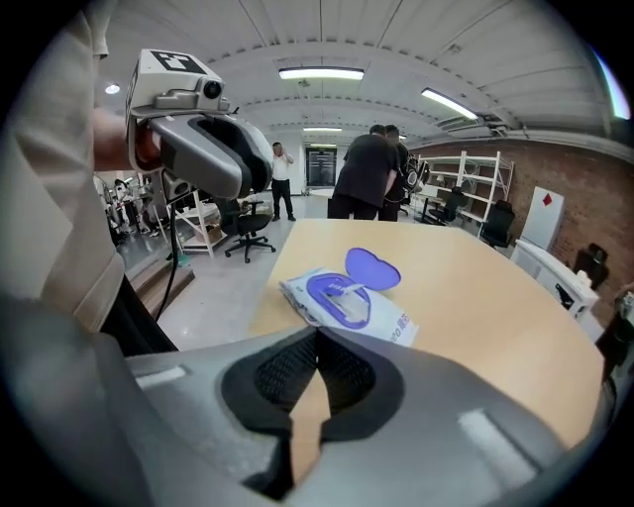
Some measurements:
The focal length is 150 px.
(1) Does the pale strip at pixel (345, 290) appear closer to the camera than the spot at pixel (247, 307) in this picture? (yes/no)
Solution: Yes
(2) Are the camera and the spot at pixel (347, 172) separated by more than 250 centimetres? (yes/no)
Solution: No
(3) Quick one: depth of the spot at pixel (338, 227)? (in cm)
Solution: It's about 64.8 centimetres away.
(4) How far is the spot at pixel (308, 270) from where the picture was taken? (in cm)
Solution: Roughly 36.2 centimetres.
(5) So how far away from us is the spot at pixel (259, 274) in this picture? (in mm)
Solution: Maybe 1599 millimetres.
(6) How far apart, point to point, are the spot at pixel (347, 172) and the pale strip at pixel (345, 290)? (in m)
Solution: Roughly 1.373 metres in a straight line.
